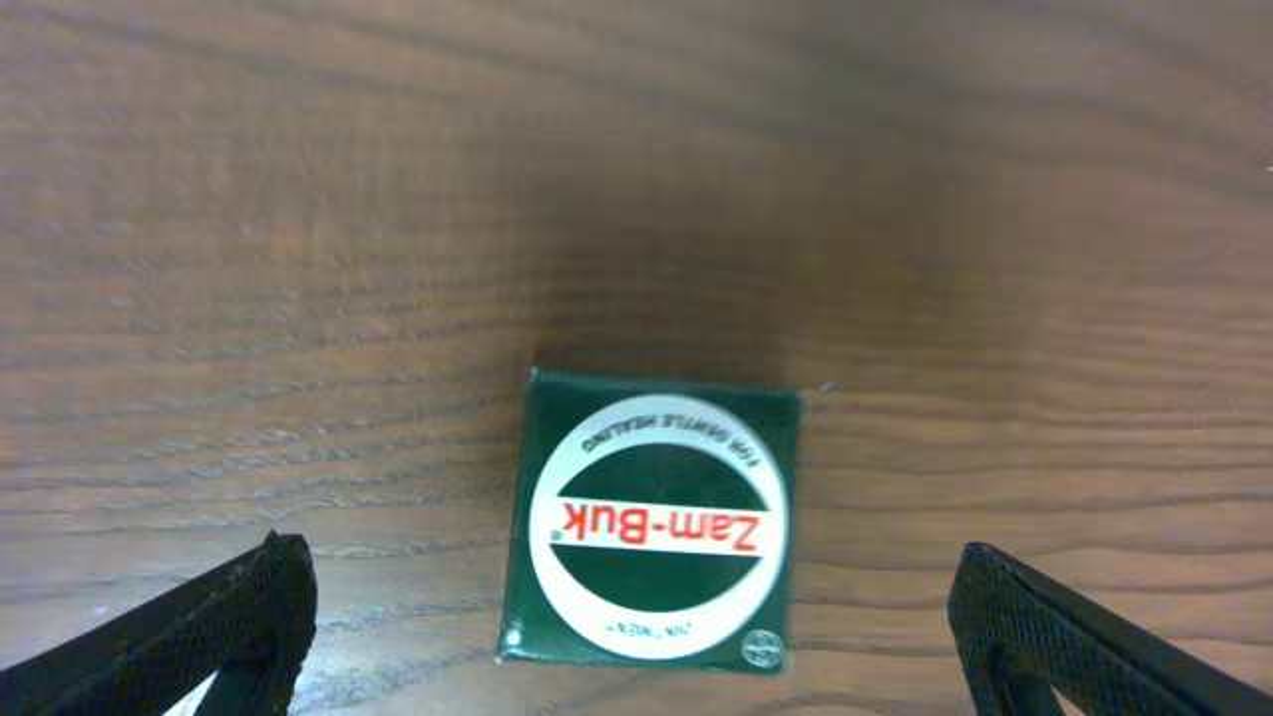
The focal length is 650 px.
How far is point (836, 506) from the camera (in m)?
0.172
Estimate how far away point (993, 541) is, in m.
0.177
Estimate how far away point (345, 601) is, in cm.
15.3
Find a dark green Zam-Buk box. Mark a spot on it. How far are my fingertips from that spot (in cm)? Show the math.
Where the fingertips would meet: pixel (629, 592), depth ~ 9.5 cm
Dark green Zam-Buk box: pixel (651, 514), depth ~ 13.8 cm
Forward = object depth - fingertip depth = 13.8 - 9.5 = 4.3 cm
Right of the fingertips ~ 0.5 cm
Down from the fingertips ~ -0.1 cm
Total distance = sqrt(forward**2 + right**2 + down**2) = sqrt(4.3**2 + 0.5**2 + (-0.1)**2) = 4.3 cm
